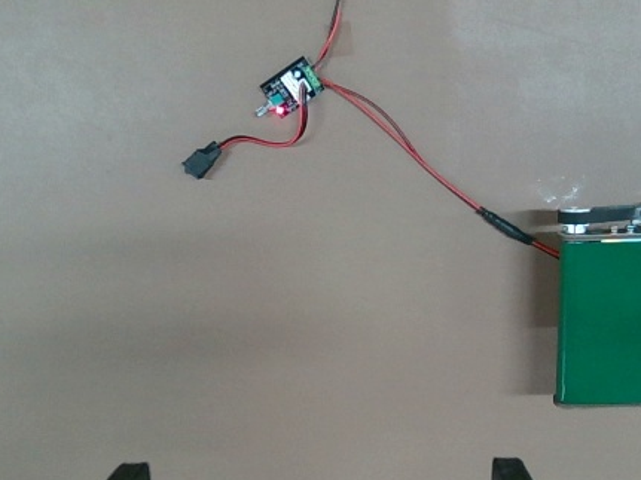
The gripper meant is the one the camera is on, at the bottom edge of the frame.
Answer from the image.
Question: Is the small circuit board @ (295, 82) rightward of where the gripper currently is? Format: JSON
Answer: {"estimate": false}

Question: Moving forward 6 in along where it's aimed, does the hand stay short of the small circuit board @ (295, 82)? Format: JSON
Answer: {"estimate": true}

